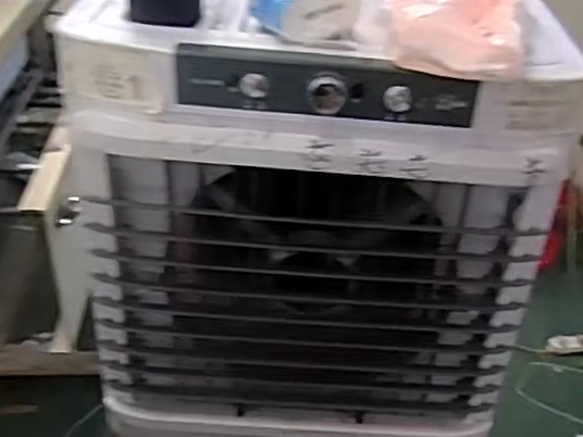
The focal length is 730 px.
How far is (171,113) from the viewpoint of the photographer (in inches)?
37.51

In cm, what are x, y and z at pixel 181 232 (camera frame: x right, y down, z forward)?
(-16.2, 2.1, 110.1)

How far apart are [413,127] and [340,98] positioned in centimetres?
10.3

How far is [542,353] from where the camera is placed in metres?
2.56

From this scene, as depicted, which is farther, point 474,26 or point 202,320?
point 202,320

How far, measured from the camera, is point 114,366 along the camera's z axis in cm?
122.5

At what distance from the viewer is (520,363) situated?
2.55m

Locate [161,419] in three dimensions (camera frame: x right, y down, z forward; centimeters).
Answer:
(-22.7, 35.4, 128.4)

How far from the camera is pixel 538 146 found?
94.5cm

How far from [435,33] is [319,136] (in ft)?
0.63

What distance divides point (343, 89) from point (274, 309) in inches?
17.02

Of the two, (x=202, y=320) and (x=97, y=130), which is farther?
(x=202, y=320)

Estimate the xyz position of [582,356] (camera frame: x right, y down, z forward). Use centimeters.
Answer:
(105.3, 49.6, 255.4)

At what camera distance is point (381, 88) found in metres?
0.91

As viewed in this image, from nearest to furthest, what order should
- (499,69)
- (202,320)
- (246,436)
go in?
(499,69) → (202,320) → (246,436)

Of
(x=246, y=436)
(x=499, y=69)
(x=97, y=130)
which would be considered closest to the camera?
(x=499, y=69)

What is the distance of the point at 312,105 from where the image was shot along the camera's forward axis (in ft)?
3.02

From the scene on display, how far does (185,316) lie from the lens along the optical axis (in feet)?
3.93

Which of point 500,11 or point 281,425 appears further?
point 281,425

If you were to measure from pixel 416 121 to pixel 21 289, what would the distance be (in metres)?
1.90

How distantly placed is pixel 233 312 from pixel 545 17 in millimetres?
663

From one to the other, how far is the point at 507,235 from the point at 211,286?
0.47 metres

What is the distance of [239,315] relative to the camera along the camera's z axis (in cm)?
119.8
